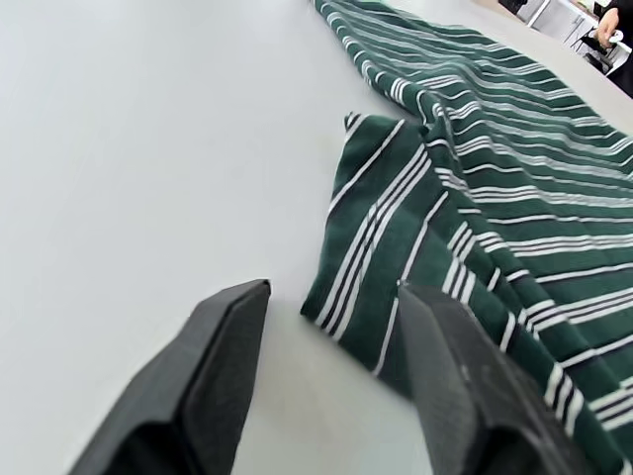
<question>What's the straight distance from pixel <149, 321> over to pixel <487, 241>, in millimetres? Answer in JSON.</question>
<answer>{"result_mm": 141}</answer>
<question>What's the straight distance from pixel <304, 311> over to pixel <340, 178>, in millimetres? Answer in JSON.</question>
<answer>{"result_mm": 68}</answer>
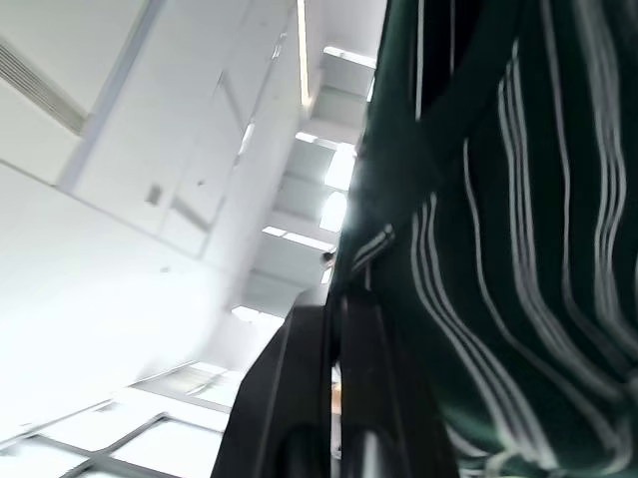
<question>What's the straight distance from pixel <410, 248> over to pixel <463, 370>, in millimetres? Answer in JSON.</question>
<answer>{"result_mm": 43}</answer>
<question>What's the straight distance from pixel <568, 312> over to pixel <514, 430>, in millimetres? Answer in JSON.</question>
<answer>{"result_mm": 41}</answer>
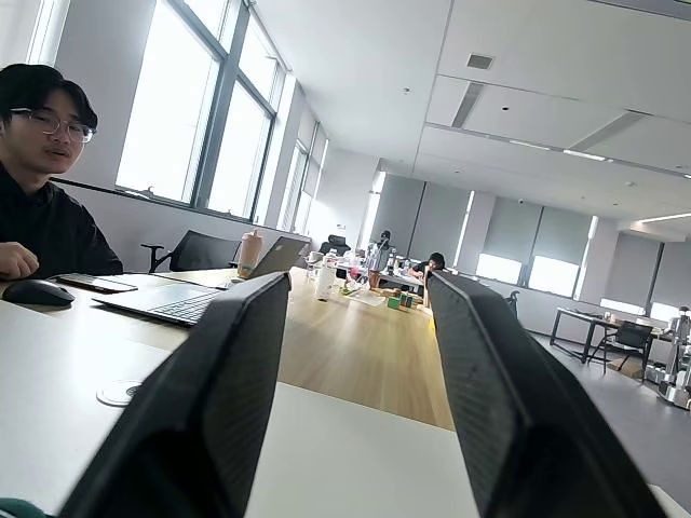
<question>What's the straight distance from pixel <615, 488> over to pixel <203, 325>, in millimetres? Answer in JSON.</question>
<answer>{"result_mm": 72}</answer>
<question>What's the straight distance from pixel <23, 153> over to pixel <94, 239>, in millimetres? Answer in JSON.</question>
<answer>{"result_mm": 268}</answer>
